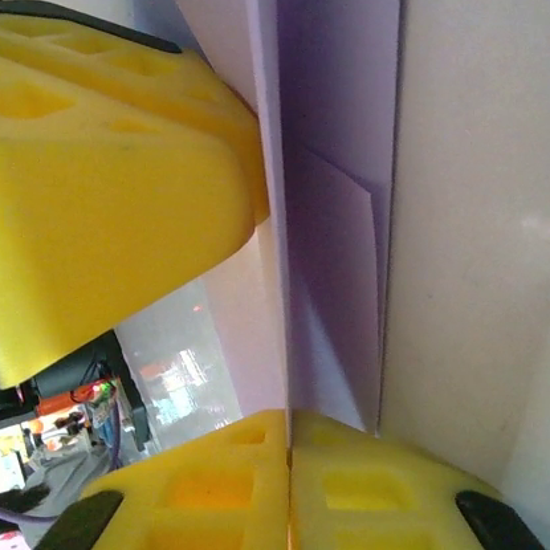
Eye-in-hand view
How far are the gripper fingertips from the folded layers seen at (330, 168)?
About 4.9 cm from the folded layers seen at (330, 168).
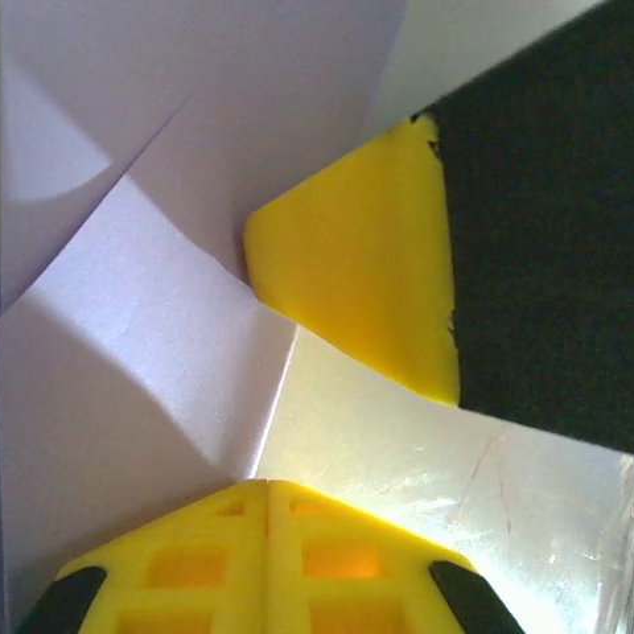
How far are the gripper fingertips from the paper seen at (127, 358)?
About 3.9 cm from the paper seen at (127, 358).
